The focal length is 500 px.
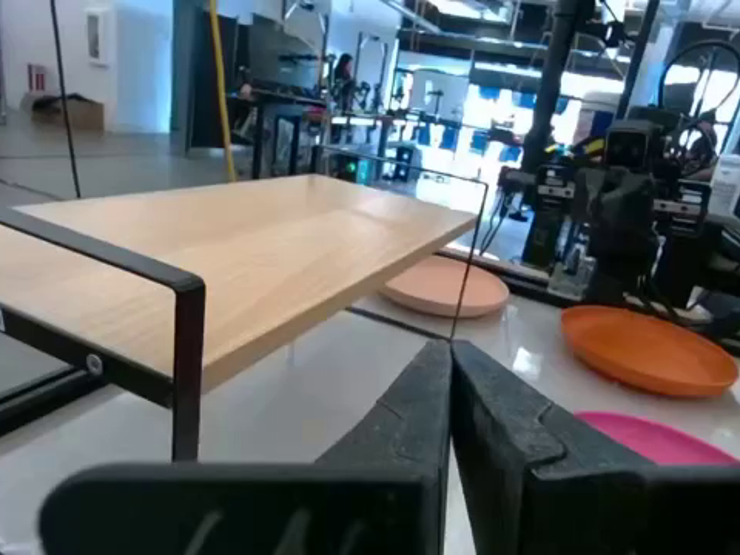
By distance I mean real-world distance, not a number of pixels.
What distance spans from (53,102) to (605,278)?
628.9cm

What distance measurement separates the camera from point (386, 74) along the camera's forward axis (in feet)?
15.21

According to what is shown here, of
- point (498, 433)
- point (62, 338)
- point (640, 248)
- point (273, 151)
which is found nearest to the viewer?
point (498, 433)

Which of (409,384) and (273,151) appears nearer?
(409,384)

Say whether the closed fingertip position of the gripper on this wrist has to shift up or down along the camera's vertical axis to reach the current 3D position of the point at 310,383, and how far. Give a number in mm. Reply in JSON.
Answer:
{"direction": "down", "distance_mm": 72}

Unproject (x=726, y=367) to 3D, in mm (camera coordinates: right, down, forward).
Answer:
(404, 102, 533)

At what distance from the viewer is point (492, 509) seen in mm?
70

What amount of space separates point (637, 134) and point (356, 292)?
422 mm

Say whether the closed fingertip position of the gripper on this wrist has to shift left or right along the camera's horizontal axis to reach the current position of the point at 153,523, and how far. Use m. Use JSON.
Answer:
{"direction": "left", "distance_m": 0.033}

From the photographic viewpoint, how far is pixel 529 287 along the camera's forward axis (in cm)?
74.0

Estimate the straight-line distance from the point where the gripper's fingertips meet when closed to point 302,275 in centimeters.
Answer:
18.8

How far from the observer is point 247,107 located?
4099 millimetres

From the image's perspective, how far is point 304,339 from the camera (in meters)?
0.51

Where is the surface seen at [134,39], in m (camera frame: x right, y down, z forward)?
(-2.434, -2.476, 5.355)

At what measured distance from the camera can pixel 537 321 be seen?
0.65 metres

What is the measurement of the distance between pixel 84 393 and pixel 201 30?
5.30m

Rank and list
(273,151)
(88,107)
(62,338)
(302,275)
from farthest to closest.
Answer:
(88,107) → (273,151) → (302,275) → (62,338)

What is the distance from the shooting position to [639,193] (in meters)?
0.51

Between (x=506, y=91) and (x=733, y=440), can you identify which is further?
(x=506, y=91)

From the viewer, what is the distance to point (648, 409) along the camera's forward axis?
0.47 metres

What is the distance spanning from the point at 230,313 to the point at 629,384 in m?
0.46

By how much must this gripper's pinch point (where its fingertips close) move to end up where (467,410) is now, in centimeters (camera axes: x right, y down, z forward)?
(-0.2, 0.2, -2.8)

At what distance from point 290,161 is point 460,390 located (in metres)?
4.34

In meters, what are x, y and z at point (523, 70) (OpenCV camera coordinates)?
(1.316, -1.775, 4.193)

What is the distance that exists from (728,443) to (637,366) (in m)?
0.13

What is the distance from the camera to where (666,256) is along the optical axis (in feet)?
2.94

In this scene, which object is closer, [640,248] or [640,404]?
[640,404]
